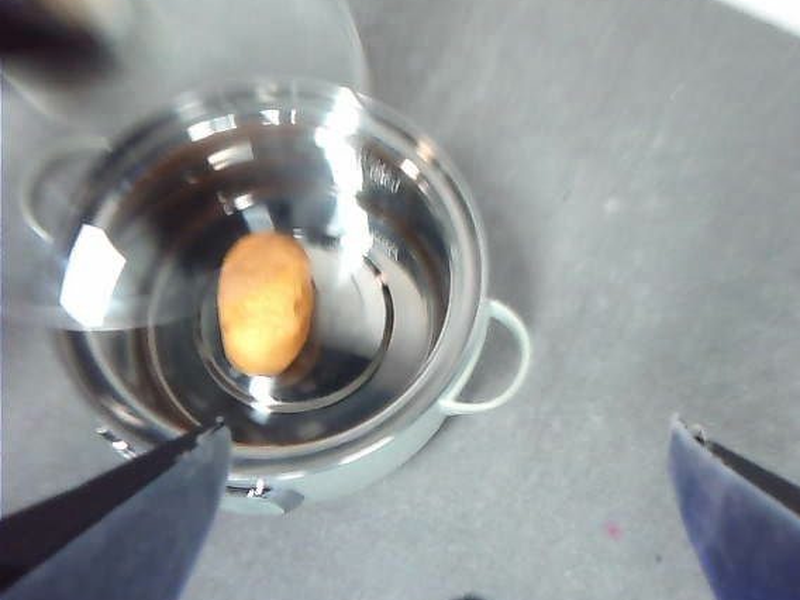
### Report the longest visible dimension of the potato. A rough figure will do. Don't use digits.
nine centimetres

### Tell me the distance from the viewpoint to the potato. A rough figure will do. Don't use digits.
thirty-eight centimetres

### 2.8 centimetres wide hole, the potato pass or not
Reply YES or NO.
NO

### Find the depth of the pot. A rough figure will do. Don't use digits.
forty-seven centimetres

